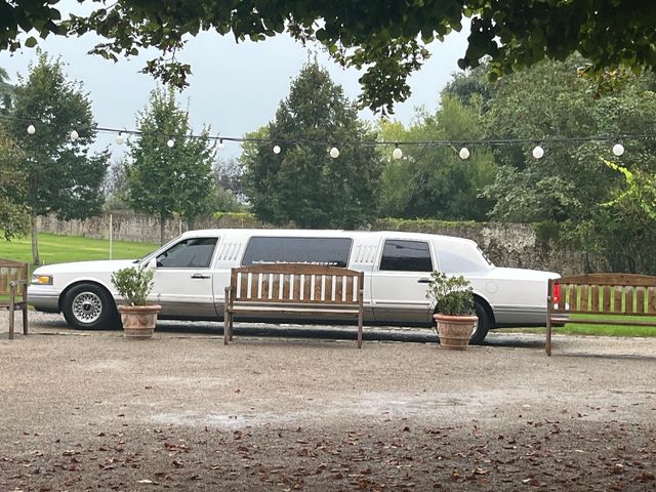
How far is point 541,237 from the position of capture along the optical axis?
40344 millimetres

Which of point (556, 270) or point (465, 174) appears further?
point (465, 174)

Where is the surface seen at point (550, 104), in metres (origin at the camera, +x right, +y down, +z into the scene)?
(8.31, -5.29, 40.31)

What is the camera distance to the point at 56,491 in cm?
571

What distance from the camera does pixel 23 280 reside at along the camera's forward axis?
574 inches

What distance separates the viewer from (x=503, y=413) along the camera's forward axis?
8758 millimetres

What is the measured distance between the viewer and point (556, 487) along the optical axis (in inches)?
238

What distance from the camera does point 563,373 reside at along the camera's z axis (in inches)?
458

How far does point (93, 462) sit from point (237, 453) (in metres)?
0.90

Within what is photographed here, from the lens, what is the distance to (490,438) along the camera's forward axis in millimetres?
7590

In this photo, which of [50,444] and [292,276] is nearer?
[50,444]

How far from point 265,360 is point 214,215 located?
44.6m

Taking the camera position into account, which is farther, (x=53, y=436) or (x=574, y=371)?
(x=574, y=371)

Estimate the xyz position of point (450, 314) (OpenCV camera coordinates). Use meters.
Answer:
(1.58, 0.88, 14.00)

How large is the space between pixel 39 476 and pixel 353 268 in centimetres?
977

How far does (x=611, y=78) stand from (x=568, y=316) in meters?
3.82

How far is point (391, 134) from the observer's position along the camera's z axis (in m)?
72.2

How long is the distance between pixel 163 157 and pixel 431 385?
1240 inches

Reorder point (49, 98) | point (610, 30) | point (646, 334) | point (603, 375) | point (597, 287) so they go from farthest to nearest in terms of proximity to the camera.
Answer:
point (49, 98), point (646, 334), point (597, 287), point (603, 375), point (610, 30)

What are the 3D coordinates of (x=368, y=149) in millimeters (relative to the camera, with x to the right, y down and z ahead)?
(1743, -4171, 46594)

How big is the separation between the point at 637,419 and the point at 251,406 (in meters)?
3.09

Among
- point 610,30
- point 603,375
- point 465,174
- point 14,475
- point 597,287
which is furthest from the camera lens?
point 465,174

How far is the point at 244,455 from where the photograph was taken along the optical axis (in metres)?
6.76
